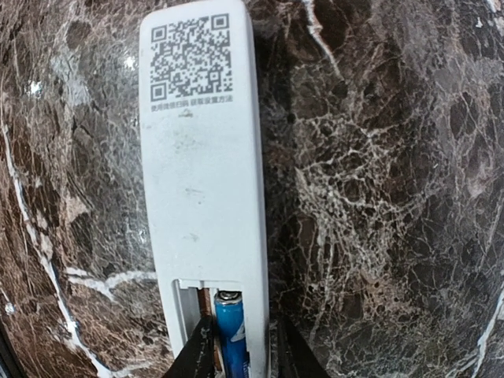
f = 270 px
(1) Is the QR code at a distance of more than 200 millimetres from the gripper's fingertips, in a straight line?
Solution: Nope
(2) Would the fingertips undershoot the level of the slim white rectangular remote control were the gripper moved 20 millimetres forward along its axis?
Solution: Nope
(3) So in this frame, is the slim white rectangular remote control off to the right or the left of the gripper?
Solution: Left
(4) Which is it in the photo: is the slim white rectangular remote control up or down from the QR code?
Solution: Down
